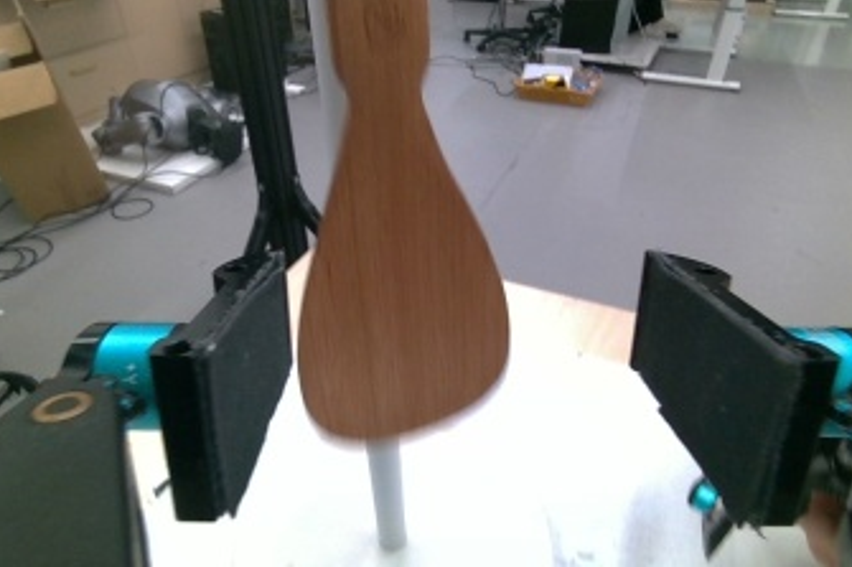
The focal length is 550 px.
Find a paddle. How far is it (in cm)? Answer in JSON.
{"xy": [403, 306], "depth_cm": 16.4}
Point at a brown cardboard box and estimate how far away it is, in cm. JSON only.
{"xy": [6, 102], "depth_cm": 164.2}
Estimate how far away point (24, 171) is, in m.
1.839
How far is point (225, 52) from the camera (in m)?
2.873
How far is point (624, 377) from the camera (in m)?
0.489
